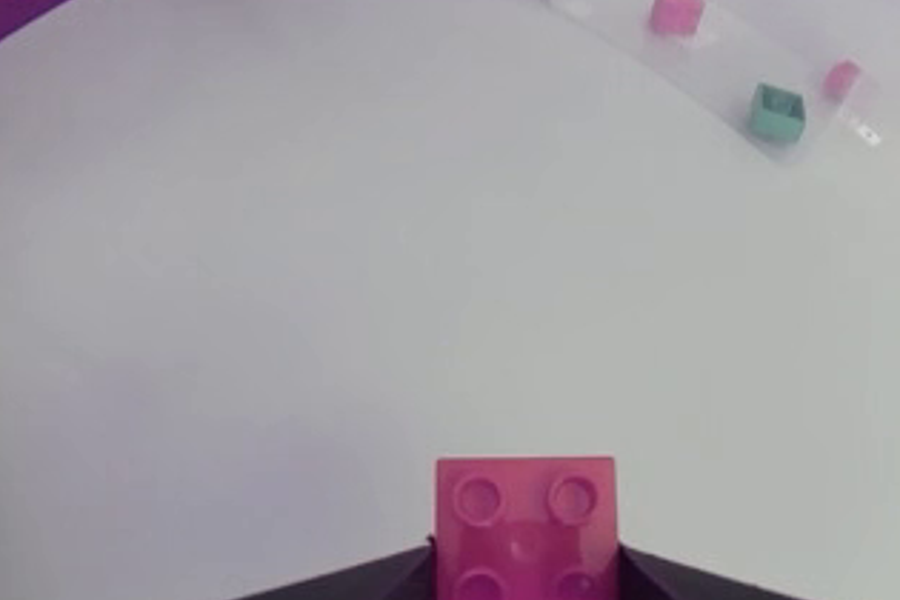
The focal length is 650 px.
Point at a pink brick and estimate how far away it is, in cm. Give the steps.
Location: (527, 538)
Endpoints: (435, 545), (615, 545)
Size in the image = 615 - 435 = 180 px
True size ~ 3.0 cm
Distance = focal length * true size / size in the image = 650 * 3.0 / 180 = 10.8 cm
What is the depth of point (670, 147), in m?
0.37
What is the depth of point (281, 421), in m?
0.27
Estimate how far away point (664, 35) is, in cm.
37.7
